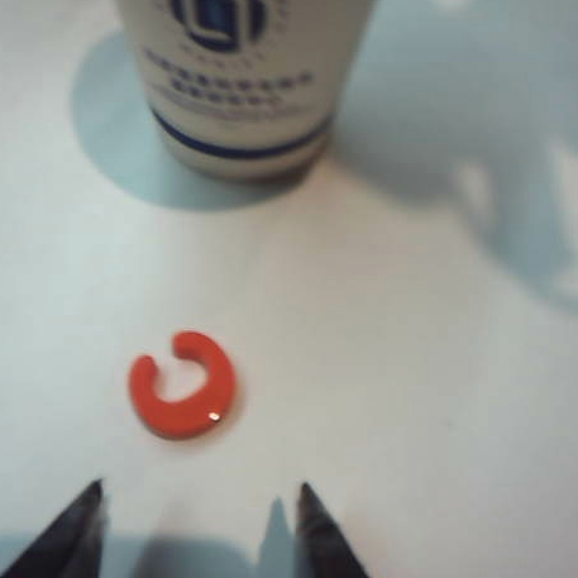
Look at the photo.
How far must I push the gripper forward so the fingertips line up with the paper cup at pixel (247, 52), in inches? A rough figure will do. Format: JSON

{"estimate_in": 2}

